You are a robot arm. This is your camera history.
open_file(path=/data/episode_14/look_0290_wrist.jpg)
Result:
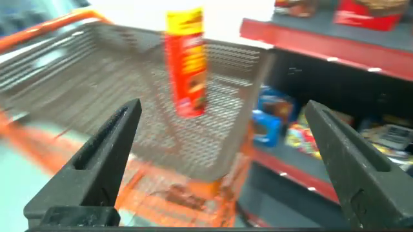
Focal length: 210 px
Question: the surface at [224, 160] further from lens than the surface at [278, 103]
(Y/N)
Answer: N

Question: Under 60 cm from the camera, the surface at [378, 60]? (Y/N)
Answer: Y

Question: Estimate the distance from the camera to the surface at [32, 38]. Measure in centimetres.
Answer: 49.6

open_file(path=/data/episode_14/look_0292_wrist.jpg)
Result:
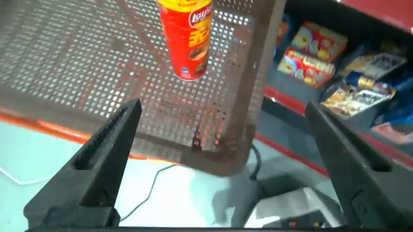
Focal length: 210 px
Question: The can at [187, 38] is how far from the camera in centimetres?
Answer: 24.6

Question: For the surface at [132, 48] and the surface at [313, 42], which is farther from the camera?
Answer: surface at [313, 42]

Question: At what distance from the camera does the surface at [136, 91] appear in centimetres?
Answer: 36.3

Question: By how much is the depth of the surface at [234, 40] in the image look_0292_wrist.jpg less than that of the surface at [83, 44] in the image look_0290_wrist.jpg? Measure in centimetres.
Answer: 17.5

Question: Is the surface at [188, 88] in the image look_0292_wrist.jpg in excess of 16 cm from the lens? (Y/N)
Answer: Y

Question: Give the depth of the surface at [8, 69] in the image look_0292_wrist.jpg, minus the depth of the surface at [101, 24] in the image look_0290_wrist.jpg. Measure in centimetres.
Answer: -16.4

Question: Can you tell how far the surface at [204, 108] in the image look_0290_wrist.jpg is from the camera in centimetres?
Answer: 40.3

